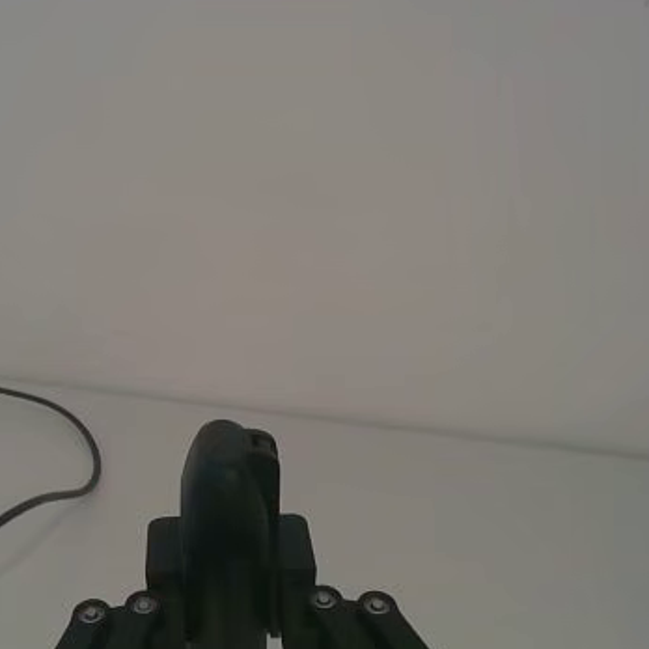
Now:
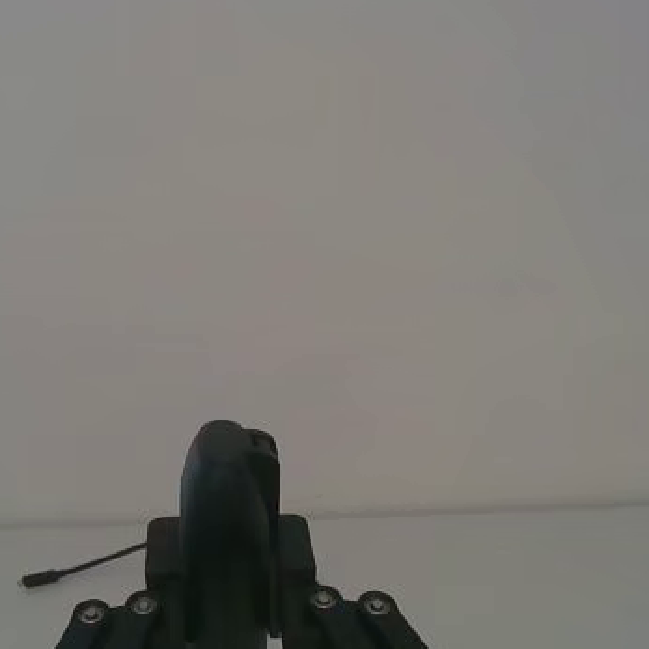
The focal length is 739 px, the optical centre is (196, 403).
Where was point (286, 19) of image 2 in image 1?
out of view
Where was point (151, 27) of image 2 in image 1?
out of view
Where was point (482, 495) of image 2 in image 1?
[251, 395]
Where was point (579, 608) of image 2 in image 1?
[304, 501]
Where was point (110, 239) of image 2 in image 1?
out of view
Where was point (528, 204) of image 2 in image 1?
[347, 116]
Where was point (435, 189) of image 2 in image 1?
[267, 78]
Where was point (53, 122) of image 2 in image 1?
out of view
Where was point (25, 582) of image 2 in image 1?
out of view
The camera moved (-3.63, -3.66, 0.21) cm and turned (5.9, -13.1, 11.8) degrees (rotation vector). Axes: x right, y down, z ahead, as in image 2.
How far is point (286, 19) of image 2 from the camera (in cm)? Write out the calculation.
In image 1: out of view, so can't triangulate
Estimated depth ~ 43.4 cm
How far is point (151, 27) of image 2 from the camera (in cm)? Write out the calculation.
In image 1: out of view, so can't triangulate
Estimated depth ~ 46.4 cm
